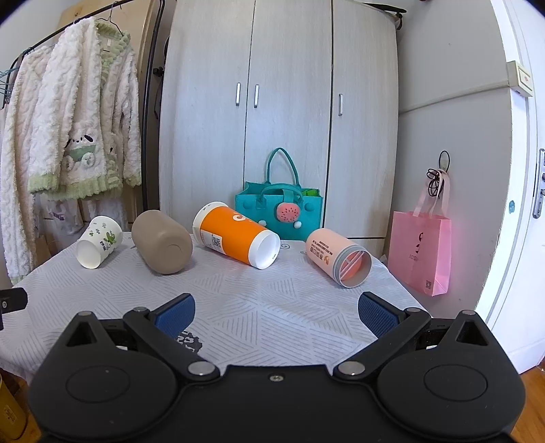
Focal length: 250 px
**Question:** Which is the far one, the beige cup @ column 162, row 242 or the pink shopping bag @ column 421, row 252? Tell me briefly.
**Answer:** The pink shopping bag, I'd say.

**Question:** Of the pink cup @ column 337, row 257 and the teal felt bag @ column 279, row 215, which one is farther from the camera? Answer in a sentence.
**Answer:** The teal felt bag is further.

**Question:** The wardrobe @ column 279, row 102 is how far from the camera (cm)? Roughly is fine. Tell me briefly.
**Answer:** 92 centimeters, roughly.

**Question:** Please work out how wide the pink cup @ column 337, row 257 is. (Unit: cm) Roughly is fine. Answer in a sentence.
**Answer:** It measures about 6 centimeters.

